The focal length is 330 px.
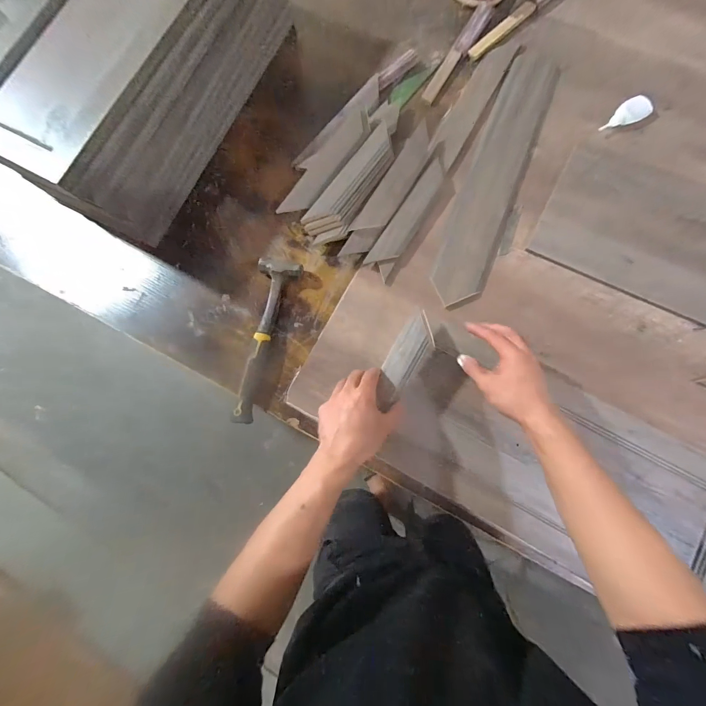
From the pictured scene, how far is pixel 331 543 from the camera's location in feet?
1.96

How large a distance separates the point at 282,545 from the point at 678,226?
0.74 meters

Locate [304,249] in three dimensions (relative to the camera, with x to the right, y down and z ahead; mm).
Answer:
(-87, -185, 593)

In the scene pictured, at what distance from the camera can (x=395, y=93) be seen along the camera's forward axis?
61.8 centimetres

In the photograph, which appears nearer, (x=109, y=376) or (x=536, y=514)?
(x=536, y=514)

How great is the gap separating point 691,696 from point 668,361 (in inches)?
17.27

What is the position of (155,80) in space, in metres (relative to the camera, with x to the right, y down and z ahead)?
(-0.285, -0.394, 0.482)

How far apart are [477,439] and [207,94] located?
2.370 ft

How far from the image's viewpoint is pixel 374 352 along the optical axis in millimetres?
548

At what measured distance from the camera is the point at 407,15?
0.63 metres

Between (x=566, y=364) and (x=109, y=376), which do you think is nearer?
(x=566, y=364)

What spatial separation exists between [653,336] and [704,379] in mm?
95

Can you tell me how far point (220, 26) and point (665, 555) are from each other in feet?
2.92

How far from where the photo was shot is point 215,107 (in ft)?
1.94

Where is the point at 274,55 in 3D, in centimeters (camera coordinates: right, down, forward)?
(-15.0, -56.6, 63.5)

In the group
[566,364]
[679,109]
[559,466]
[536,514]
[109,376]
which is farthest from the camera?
[109,376]

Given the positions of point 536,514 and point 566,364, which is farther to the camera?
point 566,364

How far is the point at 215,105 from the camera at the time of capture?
0.59 meters

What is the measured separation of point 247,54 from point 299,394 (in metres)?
0.61

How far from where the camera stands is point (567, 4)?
63.7cm

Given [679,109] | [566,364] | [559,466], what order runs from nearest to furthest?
[559,466], [566,364], [679,109]

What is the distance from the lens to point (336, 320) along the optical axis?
1.812 ft

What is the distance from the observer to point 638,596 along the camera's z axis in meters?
0.30
